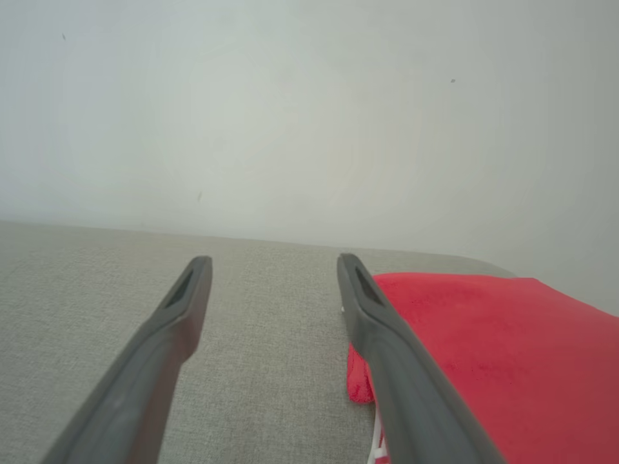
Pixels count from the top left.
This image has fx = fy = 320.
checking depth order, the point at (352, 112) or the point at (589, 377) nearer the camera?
the point at (589, 377)
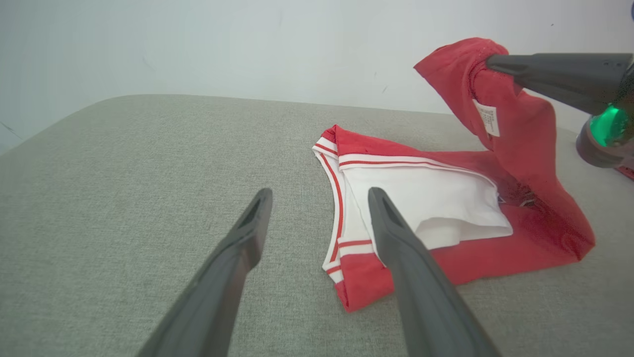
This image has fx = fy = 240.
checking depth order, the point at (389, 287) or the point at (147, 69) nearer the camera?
the point at (389, 287)
